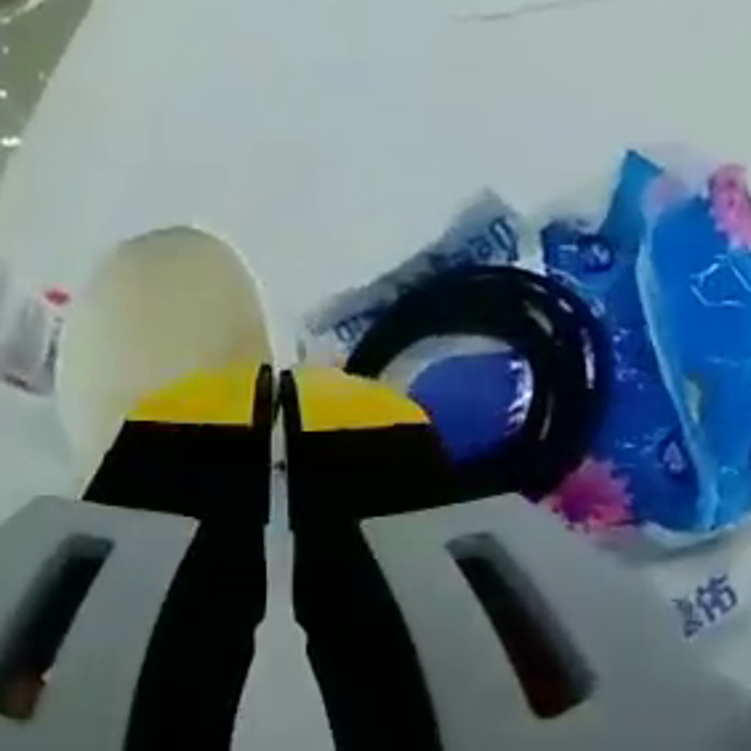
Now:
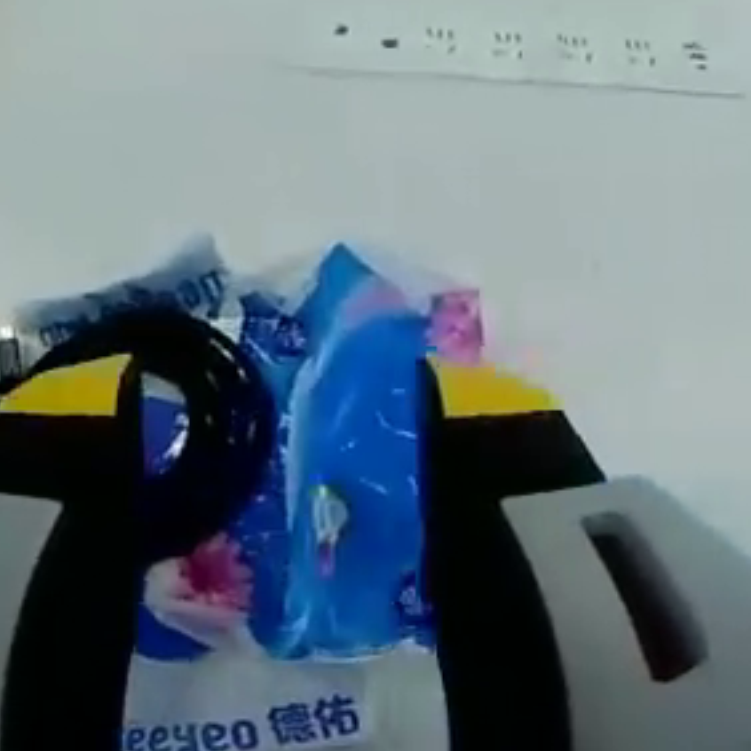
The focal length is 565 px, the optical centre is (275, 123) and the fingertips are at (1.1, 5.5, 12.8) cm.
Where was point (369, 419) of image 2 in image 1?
[692, 301]
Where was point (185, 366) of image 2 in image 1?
[500, 315]
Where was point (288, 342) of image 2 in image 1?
[593, 259]
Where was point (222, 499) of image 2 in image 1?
[576, 426]
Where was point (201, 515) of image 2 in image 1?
[551, 451]
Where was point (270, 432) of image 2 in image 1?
[607, 347]
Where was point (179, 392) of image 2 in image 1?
[501, 342]
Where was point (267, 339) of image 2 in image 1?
[572, 263]
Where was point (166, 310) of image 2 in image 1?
[464, 269]
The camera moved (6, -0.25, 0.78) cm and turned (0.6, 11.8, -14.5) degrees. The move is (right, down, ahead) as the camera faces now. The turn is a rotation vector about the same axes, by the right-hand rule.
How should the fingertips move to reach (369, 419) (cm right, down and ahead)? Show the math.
Match in image 1: (692, 301)
Lens distortion: too large to triangulate
Depth by eye ≈ 15.4 cm
Right of the camera ≈ 2.9 cm
Down from the camera ≈ 9.1 cm
Offset = (right, down, depth) - fingertips = (2.9, 9.1, 15.4) - (1.1, 5.5, 12.8) = (1.8, 3.6, 2.6) cm
Is that point where the fingertips would close? no
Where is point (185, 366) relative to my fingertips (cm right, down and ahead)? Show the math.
Match in image 1: (500, 315)
Lens distortion: too large to triangulate
Depth by eye ≈ 20.2 cm
Right of the camera ≈ -3.5 cm
Down from the camera ≈ 9.4 cm
Offset = (right, down, depth) - fingertips = (-3.5, 9.4, 20.2) - (1.1, 5.5, 12.8) = (-4.6, 3.9, 7.4) cm
Is that point where the fingertips would close? no
